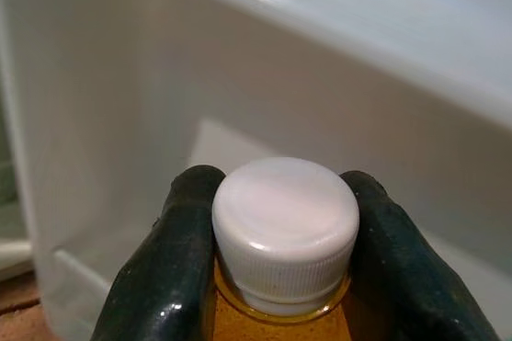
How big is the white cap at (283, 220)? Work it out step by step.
Actual size ~ 3.2 cm
Edge pixels: (262, 310), (299, 159)
Size in pixels = sqrt((299 - 262)**2 + (310 - 159)**2) = 155 px
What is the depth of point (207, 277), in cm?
6.2
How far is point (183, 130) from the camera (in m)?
0.220
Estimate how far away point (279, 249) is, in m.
0.063
